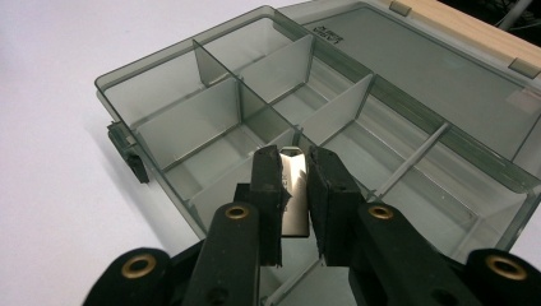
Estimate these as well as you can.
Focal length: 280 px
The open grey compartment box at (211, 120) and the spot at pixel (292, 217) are 3.8 inches apart.
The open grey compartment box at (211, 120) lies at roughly 6.5 inches from the camera.
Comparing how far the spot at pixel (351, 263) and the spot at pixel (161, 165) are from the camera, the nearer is the spot at pixel (351, 263).
